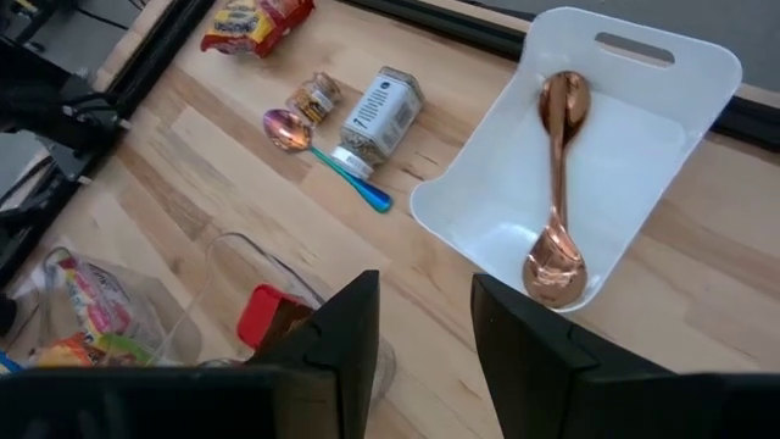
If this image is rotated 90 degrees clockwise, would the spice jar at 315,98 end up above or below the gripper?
Above.

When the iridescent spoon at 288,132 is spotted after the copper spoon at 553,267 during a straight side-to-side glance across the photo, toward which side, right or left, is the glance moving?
Left.

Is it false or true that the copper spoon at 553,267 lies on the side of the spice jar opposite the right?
False.

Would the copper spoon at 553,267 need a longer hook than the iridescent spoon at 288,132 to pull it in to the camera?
No.

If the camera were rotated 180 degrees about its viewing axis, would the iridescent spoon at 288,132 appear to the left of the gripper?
No.

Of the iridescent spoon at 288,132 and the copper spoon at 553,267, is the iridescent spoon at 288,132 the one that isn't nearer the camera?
Yes.

